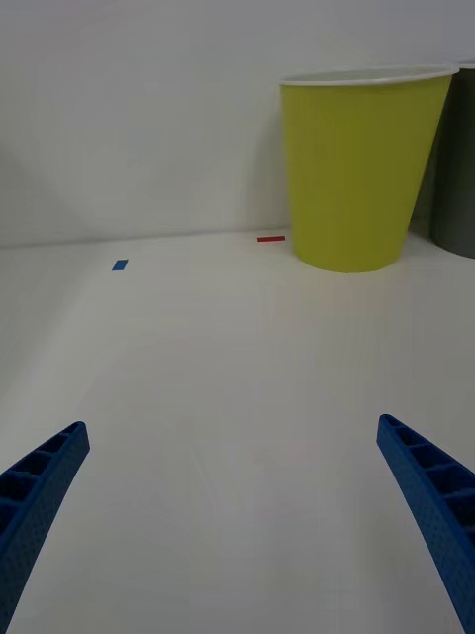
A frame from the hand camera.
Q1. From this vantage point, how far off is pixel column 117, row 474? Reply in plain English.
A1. It's about 30.4 cm away.

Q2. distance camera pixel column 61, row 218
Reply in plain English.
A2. About 65.9 cm.

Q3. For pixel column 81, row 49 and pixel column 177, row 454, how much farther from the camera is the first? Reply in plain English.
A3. My estimate is 21.0 cm.

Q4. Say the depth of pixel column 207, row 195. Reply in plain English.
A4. Somewhere near 63.8 cm.

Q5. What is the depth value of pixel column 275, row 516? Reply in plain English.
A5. 26.7 cm.

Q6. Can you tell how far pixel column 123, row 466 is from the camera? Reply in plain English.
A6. Looks like 31.0 cm.

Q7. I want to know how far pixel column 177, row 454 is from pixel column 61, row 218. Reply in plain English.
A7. 50.9 cm

